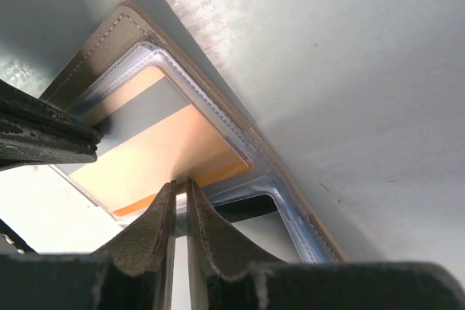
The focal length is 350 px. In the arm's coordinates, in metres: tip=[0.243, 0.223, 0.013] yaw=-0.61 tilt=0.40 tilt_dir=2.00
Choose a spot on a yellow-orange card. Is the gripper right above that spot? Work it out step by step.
Yellow-orange card: pixel (163, 146)
Going straight down, the gripper lands at: (184, 182)
Offset right in the image ≈ -0.007 m
Offset up in the image ≈ 0.022 m
Image right, in the arm's axes = (cos(yaw), sin(yaw)) = (cos(-0.61), sin(-0.61)) = (0.820, -0.573)
Image up, in the arm's axes = (-sin(yaw), cos(yaw)) = (0.573, 0.820)
Move = offset right × image right + offset up × image up = -0.007 × (0.820, -0.573) + 0.022 × (0.573, 0.820) = (0.007, 0.022) m
Target = tip + move = (0.243, 0.223) + (0.007, 0.022) = (0.250, 0.245) m
Distance to move = √(0.007² + 0.022²) = 0.023 m
Lined up (within 0.02 m)? 0.023 ≥ 0.02, so no
